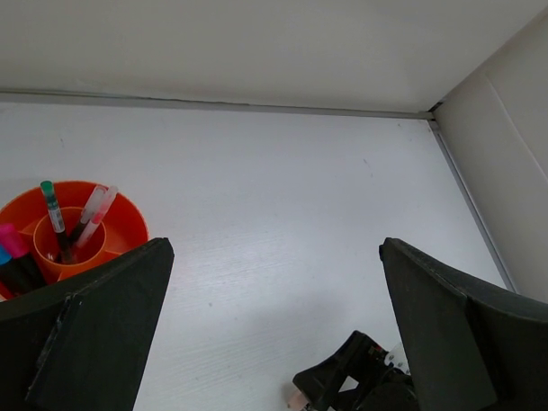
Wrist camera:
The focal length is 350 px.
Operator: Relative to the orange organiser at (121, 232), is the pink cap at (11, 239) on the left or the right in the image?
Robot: left
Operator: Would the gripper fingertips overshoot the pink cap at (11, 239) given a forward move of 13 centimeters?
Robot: Yes.
